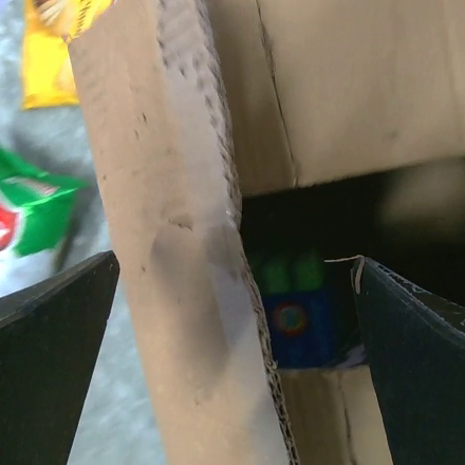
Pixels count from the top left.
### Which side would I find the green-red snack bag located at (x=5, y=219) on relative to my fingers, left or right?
Left.

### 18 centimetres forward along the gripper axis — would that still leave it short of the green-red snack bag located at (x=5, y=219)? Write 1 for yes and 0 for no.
0

